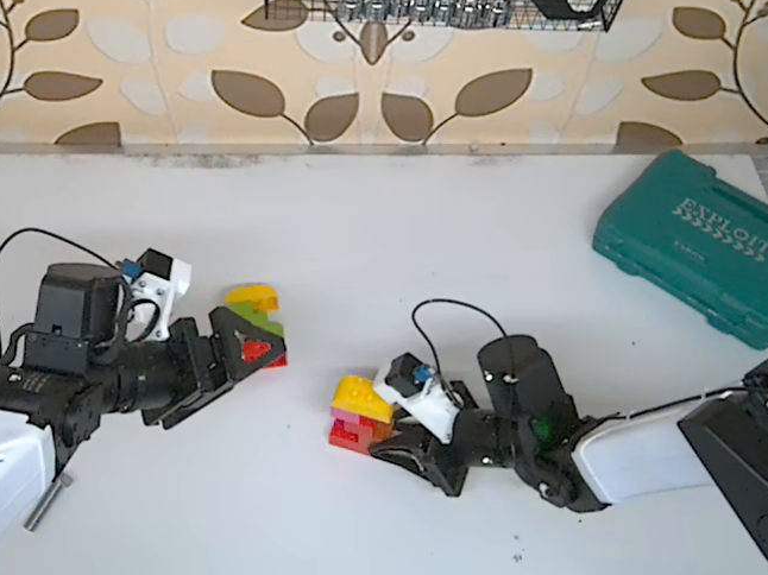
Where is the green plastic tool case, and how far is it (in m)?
(748, 266), 1.050 m
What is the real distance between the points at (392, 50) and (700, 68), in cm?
40.5
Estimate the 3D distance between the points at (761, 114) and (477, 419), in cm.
68.7
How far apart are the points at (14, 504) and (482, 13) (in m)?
0.641
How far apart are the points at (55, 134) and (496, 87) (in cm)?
62.6
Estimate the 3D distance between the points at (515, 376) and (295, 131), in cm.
58.7
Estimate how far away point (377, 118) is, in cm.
122.5
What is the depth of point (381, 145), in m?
1.260
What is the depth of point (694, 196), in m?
1.105
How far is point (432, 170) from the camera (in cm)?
122.9
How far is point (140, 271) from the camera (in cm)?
77.6
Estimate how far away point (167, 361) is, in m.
0.731
